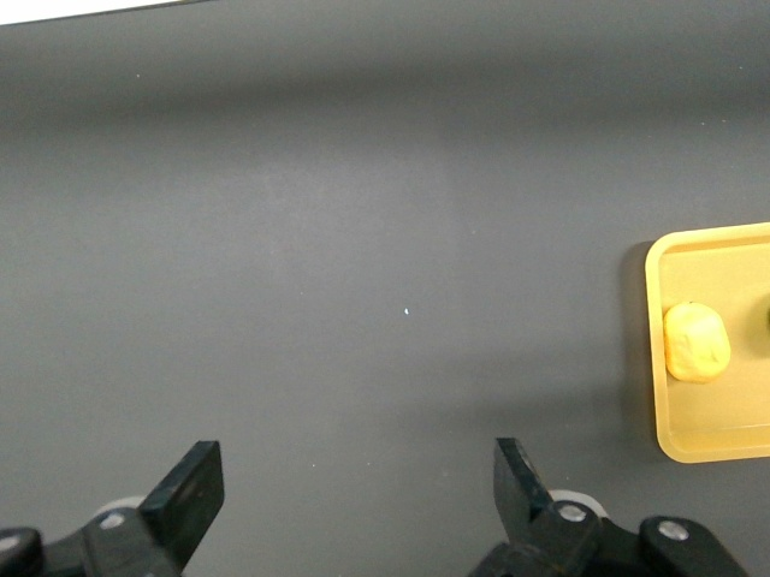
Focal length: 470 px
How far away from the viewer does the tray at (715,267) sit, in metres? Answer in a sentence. The distance from the camera to the tray at (715,267) is 0.536 m.
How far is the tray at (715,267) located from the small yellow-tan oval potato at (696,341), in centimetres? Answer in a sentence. From the tray at (715,267) to the small yellow-tan oval potato at (696,341) it is 10.6 cm.
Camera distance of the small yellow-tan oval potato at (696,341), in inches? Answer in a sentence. From the lens, the small yellow-tan oval potato at (696,341) is about 19.4 in away.
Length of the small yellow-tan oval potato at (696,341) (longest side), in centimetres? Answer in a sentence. In the real world, the longest dimension of the small yellow-tan oval potato at (696,341) is about 8.6 cm.
